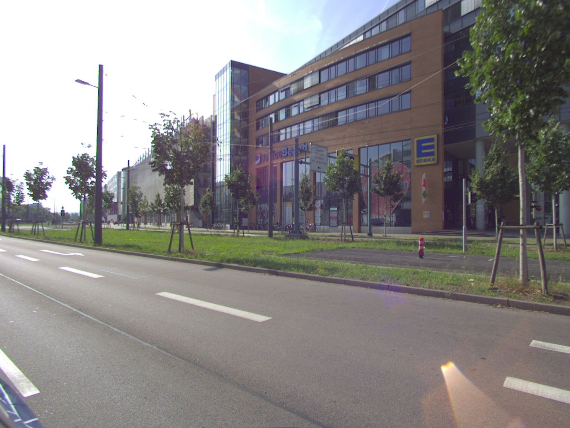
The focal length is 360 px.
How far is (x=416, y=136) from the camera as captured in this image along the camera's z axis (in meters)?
39.0

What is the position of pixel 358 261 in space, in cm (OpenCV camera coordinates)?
(276, 175, 1335)

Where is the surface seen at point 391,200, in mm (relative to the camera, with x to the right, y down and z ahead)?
(10312, -1270, 34362)

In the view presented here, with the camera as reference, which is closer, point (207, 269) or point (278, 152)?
point (207, 269)

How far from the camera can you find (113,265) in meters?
11.5

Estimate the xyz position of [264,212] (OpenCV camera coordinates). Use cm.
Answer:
(-351, -26, 6006)

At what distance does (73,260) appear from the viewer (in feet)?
42.1

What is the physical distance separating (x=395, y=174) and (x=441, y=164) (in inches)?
290

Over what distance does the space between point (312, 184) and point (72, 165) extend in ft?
108

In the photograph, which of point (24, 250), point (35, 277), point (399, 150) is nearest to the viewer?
point (35, 277)

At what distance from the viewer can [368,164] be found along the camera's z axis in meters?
35.8

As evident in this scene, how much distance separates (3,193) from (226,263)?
38534mm

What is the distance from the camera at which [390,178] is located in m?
34.8

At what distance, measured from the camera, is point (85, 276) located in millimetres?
9126

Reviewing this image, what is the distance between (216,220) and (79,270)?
2259 inches

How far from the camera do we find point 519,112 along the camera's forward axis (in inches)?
241

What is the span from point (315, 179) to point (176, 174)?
1441 inches

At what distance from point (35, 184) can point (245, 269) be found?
28.2 m

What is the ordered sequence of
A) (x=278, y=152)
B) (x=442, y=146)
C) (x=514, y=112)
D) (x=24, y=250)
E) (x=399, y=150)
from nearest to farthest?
1. (x=514, y=112)
2. (x=24, y=250)
3. (x=442, y=146)
4. (x=399, y=150)
5. (x=278, y=152)

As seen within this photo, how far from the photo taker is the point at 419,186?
1524 inches

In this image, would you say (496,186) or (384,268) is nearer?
(384,268)

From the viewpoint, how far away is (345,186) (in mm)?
23600
